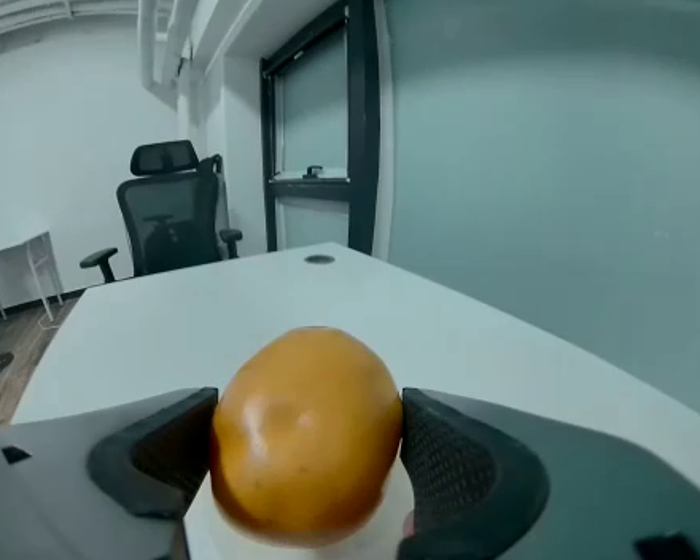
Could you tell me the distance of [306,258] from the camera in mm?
552

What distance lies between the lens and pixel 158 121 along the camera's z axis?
1661mm

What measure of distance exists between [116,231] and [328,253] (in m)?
2.550

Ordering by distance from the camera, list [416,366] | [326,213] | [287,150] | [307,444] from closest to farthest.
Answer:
1. [307,444]
2. [416,366]
3. [326,213]
4. [287,150]

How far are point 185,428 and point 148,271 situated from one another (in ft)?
4.398

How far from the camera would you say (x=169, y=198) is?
3.193 ft

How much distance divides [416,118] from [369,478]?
100.6cm

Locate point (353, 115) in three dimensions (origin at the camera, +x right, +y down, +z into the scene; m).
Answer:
(0.034, -0.669, 0.871)

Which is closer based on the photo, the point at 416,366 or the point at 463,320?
the point at 416,366

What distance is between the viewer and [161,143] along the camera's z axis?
0.930 metres

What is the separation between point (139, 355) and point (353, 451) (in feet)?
0.977

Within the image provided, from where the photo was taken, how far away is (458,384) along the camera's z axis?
23.8cm

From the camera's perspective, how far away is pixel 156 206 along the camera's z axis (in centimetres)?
94.3

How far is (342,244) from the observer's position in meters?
1.279

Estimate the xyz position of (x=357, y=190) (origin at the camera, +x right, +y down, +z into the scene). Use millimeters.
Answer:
(36, -377, 979)

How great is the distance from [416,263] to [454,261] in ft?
0.542

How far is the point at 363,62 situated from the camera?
2.452ft

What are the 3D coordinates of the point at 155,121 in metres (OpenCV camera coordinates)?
(-1.884, -1.599, 1.638)

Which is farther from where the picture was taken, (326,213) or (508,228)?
(326,213)

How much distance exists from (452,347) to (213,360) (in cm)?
28.4

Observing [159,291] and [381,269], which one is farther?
[381,269]

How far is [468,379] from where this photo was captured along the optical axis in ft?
0.802

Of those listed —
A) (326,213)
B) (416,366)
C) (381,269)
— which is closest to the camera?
(416,366)
